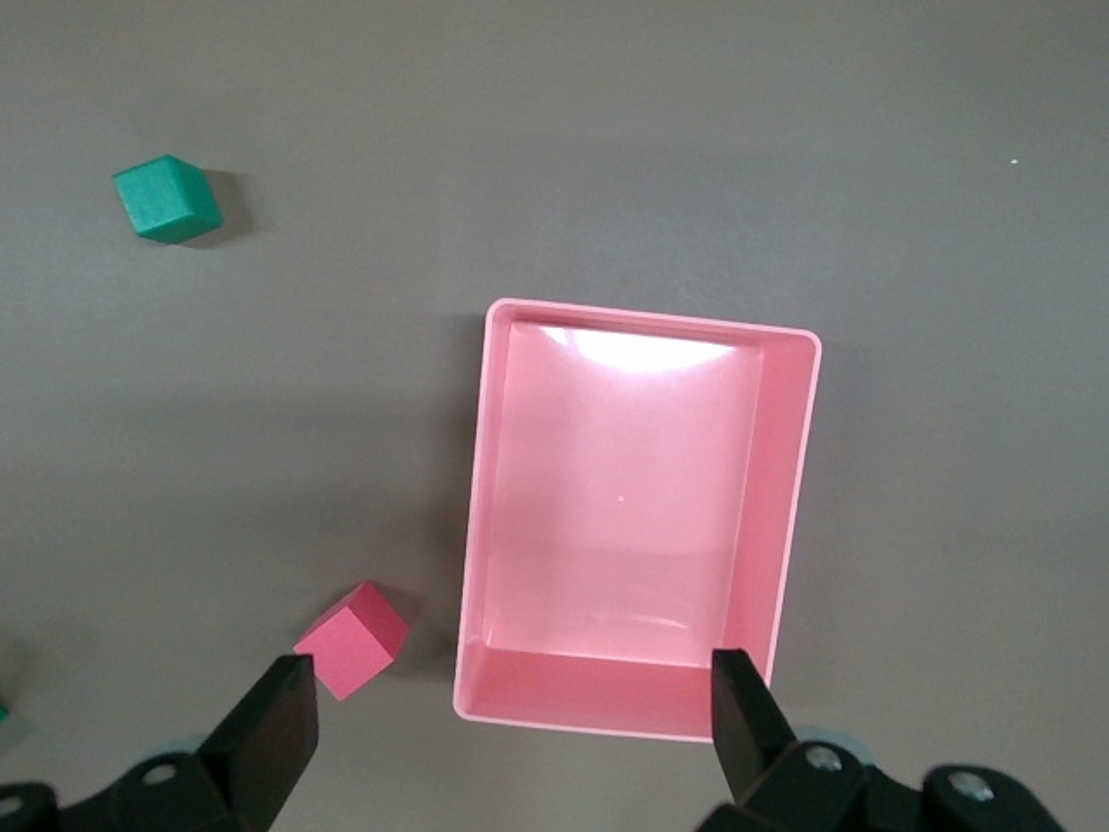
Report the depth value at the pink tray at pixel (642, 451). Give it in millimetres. It's about 585mm away.
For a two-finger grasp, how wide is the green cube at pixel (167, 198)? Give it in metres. Approximately 0.065m.
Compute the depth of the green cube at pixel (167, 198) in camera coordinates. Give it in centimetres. 51.1cm.
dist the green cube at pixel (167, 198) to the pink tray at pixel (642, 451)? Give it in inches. That's roughly 16.9in.
